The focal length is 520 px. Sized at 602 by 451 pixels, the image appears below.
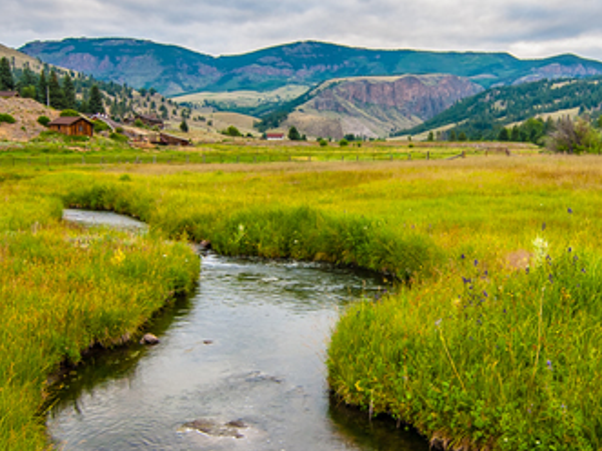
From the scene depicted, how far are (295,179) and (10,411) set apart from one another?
29.3 m

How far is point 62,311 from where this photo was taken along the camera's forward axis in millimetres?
9418

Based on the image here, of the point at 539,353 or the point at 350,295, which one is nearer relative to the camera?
the point at 539,353

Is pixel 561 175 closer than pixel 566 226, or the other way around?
pixel 566 226

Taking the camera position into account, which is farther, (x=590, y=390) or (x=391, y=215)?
(x=391, y=215)

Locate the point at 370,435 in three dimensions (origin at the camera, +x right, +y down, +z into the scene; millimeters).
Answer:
(942, 2771, 6925)

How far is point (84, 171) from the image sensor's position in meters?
45.6

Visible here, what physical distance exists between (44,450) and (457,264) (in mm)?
8003

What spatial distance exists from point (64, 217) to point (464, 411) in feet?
73.5

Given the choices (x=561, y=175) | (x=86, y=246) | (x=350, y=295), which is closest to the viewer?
(x=350, y=295)

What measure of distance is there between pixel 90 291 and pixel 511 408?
325 inches

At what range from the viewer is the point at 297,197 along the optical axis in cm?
2516

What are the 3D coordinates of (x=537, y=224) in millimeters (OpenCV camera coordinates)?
(6882, -33, 14582)

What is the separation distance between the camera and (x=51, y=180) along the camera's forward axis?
3701 centimetres

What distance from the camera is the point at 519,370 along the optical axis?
19.2 ft

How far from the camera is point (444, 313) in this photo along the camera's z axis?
7646 millimetres

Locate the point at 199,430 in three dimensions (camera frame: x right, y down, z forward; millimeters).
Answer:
(-1301, 2670, 7017)

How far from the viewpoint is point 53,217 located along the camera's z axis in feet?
71.5

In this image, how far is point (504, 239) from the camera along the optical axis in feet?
41.0

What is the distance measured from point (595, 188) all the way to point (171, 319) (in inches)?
728

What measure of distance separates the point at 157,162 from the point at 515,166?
132 ft

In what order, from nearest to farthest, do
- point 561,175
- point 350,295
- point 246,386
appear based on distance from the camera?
point 246,386
point 350,295
point 561,175

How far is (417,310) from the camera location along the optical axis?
8.06 meters
